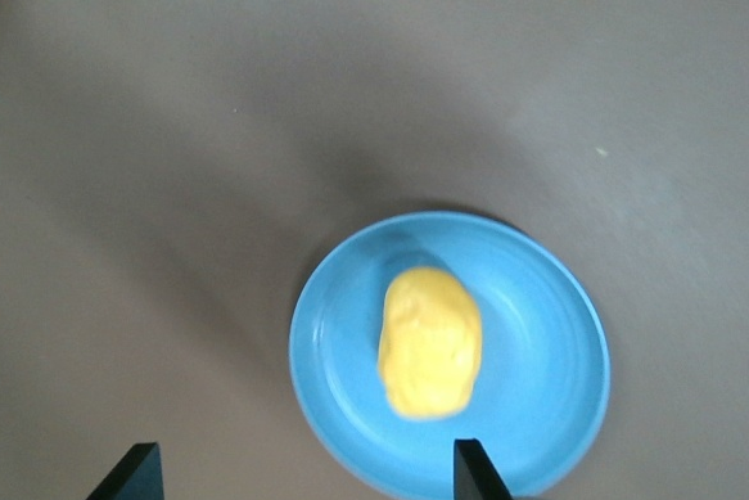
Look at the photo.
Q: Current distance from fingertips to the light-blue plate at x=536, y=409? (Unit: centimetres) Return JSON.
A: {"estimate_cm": 19.2}
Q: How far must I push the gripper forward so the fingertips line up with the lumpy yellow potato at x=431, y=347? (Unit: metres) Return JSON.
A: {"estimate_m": 0.105}
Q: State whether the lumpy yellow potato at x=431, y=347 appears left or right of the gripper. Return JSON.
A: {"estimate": "right"}
